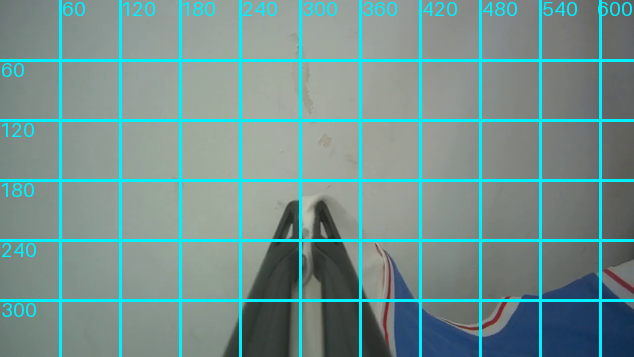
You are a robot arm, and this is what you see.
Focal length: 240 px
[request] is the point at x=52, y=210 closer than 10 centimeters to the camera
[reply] no
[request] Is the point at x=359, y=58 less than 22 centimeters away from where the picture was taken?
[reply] no
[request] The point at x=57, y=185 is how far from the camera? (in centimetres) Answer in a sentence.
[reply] The point at x=57, y=185 sits about 28.1 centimeters away.
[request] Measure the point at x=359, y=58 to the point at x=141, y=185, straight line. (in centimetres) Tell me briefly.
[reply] Somewhere around 33.4 centimeters.
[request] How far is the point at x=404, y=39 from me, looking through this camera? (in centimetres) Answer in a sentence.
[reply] The point at x=404, y=39 sits about 36.0 centimeters away.
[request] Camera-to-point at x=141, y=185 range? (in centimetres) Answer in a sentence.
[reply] The point at x=141, y=185 sits about 30.0 centimeters away.
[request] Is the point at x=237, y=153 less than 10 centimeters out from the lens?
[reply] no
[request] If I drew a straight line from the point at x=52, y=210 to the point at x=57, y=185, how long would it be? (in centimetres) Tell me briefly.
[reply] roughly 3.0 centimeters
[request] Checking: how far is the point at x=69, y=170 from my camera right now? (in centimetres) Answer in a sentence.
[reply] Its depth is about 28.3 centimeters.
